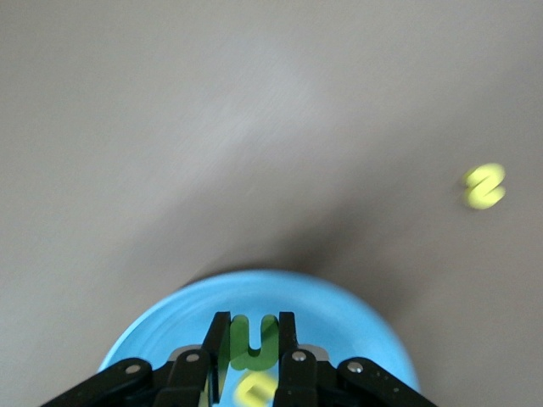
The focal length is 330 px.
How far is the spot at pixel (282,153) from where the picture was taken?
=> About 20.4 cm
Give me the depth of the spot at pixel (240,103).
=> About 20.0 cm
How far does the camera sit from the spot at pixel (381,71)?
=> About 20.2 cm
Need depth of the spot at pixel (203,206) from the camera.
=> About 20.5 cm
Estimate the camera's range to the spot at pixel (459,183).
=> About 21.2 cm
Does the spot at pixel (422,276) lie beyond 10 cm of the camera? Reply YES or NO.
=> YES
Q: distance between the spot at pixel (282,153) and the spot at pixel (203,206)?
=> About 5.9 cm
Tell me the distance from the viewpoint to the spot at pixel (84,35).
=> About 19.2 cm
